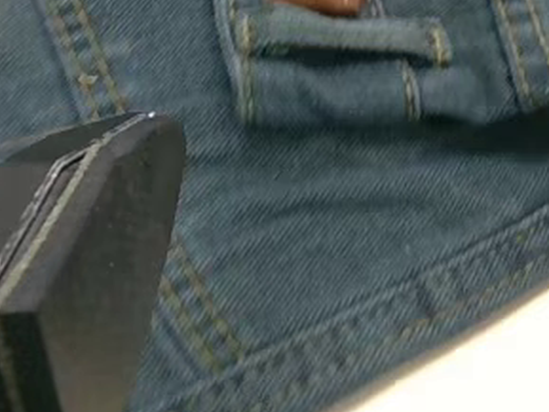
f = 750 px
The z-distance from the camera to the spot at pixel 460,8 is 17.3 cm.
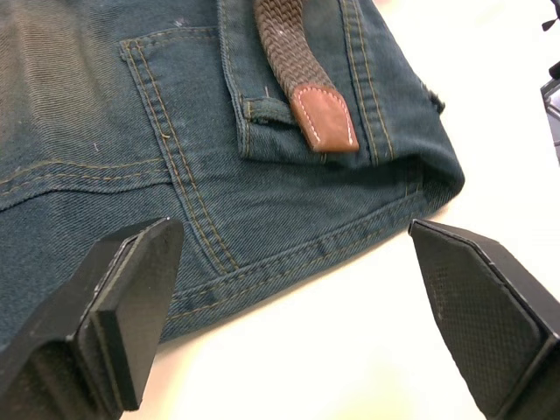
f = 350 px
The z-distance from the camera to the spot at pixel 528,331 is 5.8 cm.
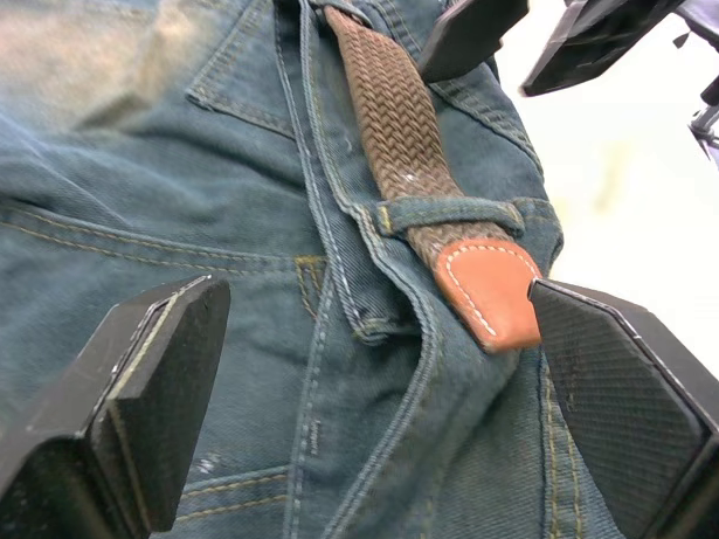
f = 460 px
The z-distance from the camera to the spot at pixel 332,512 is 11.6 cm.
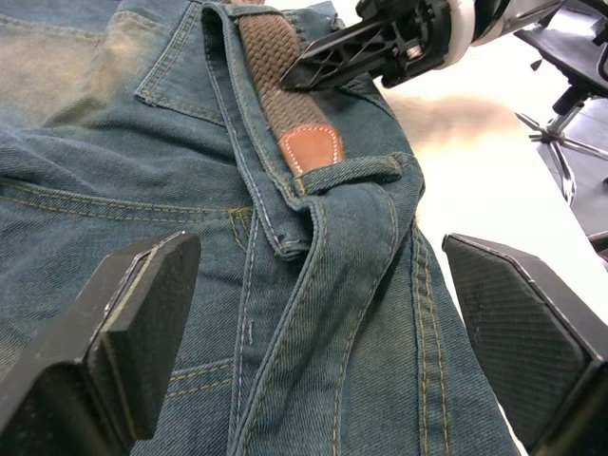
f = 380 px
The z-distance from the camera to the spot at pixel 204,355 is 13.7 cm.
